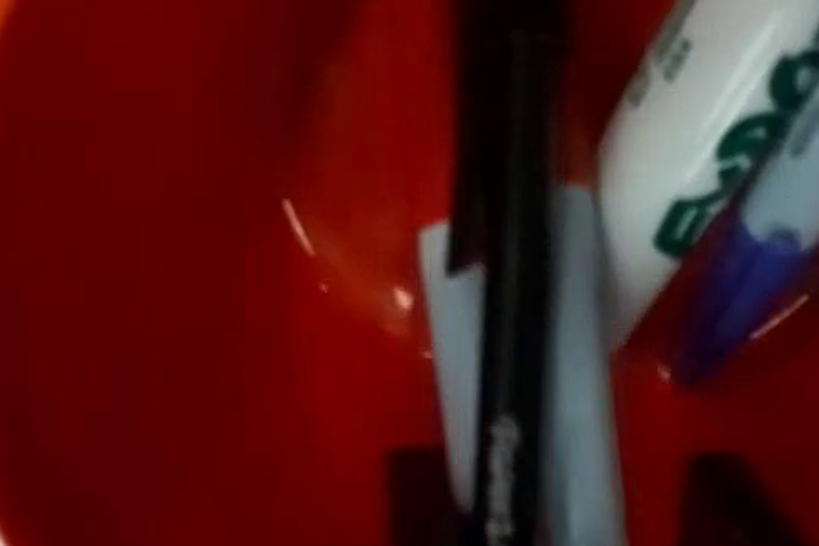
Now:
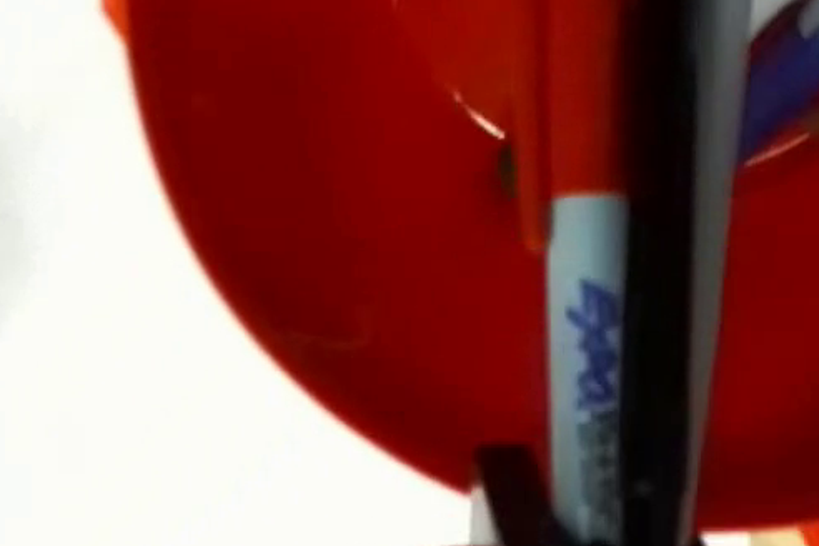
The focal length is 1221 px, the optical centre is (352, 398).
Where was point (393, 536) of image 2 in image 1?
out of view
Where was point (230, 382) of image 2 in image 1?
out of view
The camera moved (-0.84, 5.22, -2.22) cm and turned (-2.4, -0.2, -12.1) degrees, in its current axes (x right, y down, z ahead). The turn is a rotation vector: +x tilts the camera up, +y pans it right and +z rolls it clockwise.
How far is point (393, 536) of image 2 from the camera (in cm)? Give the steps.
In image 1: out of view, so can't triangulate
Depth ~ 28.5 cm
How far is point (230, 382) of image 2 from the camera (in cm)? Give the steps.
In image 1: out of view, so can't triangulate
Depth ~ 27.3 cm
